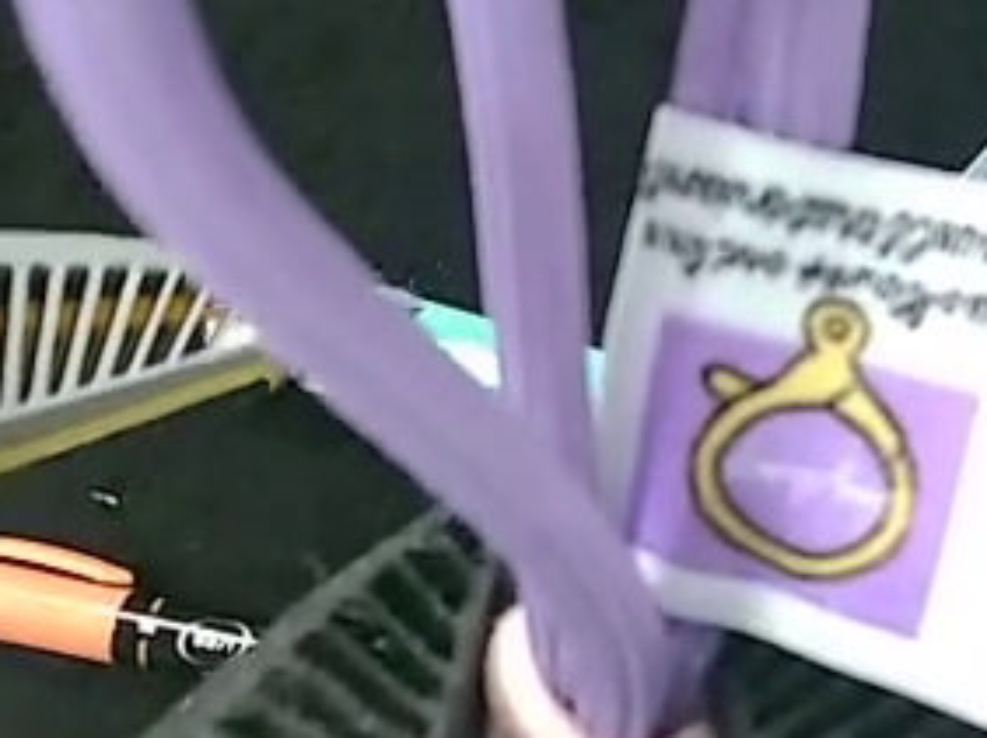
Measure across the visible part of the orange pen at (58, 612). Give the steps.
Real size ~ 1.7 cm
Edges: (50, 652), (71, 549)
Apparent size = sqrt((71 - 50)**2 + (652 - 549)**2) = 105 px
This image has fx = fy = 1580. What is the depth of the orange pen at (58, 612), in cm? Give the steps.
Depth = focal length * real size / apparent size = 1580 * 1.7 / 105 = 25.6 cm
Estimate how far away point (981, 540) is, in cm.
9.1
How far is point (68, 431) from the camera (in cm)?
16.5
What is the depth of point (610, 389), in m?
0.098
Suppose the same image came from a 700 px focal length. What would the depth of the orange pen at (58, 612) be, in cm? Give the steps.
Depth = focal length * real size / apparent size = 700 * 1.7 / 105 = 11.3 cm
